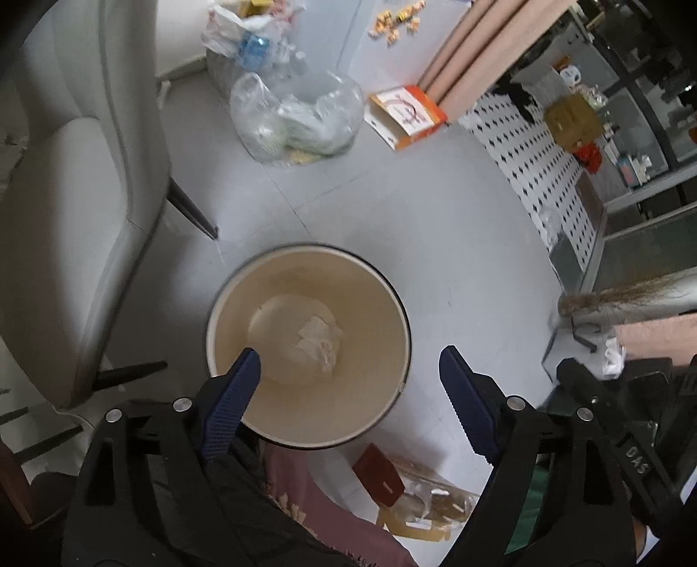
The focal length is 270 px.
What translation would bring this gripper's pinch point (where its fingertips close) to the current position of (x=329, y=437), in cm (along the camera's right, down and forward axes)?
(-2.2, 15.2, 14.7)

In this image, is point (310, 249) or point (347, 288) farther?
point (347, 288)

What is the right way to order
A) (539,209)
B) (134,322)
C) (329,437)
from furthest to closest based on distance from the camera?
(539,209)
(134,322)
(329,437)

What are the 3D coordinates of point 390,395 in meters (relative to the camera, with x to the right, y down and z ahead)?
(0.051, 0.142, 0.304)

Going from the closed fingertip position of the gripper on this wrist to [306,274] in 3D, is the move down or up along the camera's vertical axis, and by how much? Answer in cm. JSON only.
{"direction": "up", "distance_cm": 4.3}

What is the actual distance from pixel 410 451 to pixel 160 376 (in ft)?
2.531

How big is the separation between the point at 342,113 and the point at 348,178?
0.824 ft

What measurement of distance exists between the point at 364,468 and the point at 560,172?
1976 mm

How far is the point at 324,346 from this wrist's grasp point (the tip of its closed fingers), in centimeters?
38.4

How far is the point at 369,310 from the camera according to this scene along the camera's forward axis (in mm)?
381

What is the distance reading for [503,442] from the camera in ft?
0.183

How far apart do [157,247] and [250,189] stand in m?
0.323

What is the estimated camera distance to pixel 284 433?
272 mm

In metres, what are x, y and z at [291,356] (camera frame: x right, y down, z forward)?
(-0.107, 0.143, 0.480)

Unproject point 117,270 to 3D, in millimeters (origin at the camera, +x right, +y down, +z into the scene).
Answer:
(-274, -10, 230)

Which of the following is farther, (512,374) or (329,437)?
(512,374)

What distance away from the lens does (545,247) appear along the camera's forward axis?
3.411 feet

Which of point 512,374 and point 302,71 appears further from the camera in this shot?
point 512,374

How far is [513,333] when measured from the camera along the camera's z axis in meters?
0.893

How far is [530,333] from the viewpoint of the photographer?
3.018 ft

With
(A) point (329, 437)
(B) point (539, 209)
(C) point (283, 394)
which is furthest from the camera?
(B) point (539, 209)

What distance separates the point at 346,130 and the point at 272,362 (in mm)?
583

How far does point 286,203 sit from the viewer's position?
2.419 feet

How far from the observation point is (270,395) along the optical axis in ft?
1.261

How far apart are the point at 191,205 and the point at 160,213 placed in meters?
0.181

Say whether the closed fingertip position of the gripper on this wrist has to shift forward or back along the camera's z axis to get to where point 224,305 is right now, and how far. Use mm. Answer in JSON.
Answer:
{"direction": "forward", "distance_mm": 138}

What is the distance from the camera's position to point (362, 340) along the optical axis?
43.5cm
